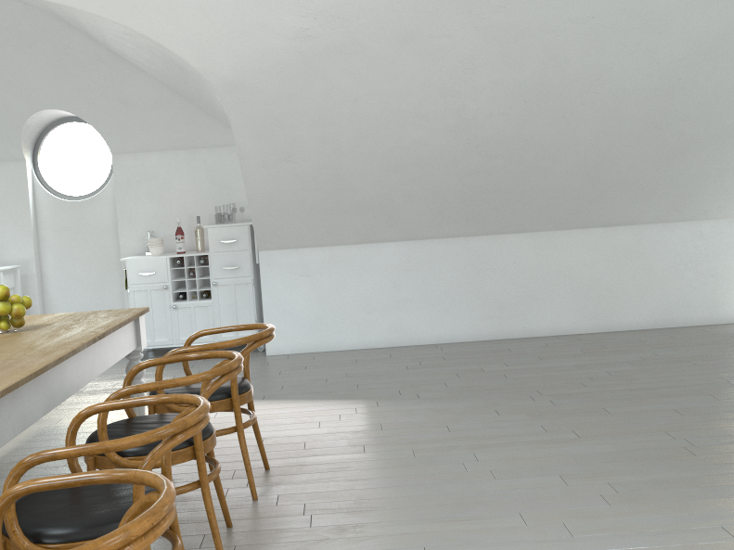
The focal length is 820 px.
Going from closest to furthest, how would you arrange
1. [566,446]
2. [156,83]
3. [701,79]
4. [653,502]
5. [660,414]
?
[653,502] < [566,446] < [660,414] < [701,79] < [156,83]

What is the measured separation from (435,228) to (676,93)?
84.9 inches

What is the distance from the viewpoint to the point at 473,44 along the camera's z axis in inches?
205

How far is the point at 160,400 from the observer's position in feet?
8.33

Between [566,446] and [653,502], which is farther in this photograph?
[566,446]

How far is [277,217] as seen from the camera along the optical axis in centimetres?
663

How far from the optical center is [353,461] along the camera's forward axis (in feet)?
13.4

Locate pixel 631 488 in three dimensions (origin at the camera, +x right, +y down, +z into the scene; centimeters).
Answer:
(110, 89, 350)

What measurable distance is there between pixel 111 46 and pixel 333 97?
2008 millimetres

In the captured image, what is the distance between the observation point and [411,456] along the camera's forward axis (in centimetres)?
409

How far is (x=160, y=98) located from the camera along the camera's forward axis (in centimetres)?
713

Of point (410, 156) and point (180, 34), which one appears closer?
point (180, 34)

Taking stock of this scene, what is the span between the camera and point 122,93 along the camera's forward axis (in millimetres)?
7048

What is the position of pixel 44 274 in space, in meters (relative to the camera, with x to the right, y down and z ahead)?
(-3.10, -0.01, 7.81)

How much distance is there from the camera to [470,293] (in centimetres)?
714

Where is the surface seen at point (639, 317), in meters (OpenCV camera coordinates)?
(2.36, 0.37, 7.21)

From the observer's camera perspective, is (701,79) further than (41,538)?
Yes

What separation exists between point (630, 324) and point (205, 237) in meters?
3.91

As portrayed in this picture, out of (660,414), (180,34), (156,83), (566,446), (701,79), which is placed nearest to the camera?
(566,446)

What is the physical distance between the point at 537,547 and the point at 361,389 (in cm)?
273

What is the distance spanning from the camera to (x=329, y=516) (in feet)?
11.1

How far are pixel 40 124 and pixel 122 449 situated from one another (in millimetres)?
6282

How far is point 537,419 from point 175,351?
7.01 ft
